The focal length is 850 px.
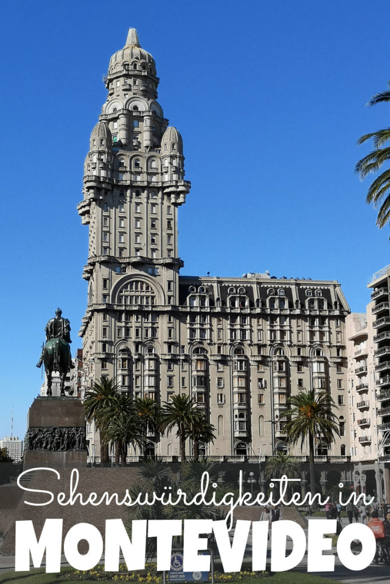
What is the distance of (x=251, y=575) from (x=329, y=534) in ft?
56.9

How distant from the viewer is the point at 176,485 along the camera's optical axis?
4075 cm

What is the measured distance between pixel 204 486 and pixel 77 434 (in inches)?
444

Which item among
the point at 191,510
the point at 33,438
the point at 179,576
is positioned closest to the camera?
the point at 179,576

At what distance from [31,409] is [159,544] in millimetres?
15789

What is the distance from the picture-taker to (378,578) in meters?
33.7

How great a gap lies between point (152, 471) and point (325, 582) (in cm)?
1321

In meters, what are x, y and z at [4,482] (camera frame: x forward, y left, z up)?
(60.16, 13.48, -13.46)

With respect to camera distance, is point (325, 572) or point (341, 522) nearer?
point (325, 572)

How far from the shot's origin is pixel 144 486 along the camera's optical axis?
4231 centimetres

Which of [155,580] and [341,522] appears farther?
[341,522]

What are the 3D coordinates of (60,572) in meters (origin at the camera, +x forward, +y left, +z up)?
(35.28, 5.59, -11.63)

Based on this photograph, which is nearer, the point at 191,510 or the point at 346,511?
the point at 191,510

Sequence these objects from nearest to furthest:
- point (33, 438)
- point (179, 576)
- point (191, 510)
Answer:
point (179, 576) < point (191, 510) < point (33, 438)

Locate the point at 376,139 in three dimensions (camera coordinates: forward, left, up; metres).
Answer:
(46.22, -9.83, 8.29)

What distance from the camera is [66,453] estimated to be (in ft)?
157

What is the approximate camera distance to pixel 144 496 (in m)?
40.8

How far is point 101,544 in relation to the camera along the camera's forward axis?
40.2 meters

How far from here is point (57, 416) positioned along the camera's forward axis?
4888 cm

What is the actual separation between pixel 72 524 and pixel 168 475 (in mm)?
5665

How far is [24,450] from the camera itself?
167 ft

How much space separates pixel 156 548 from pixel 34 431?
14.0 meters

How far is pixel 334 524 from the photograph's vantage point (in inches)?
1543
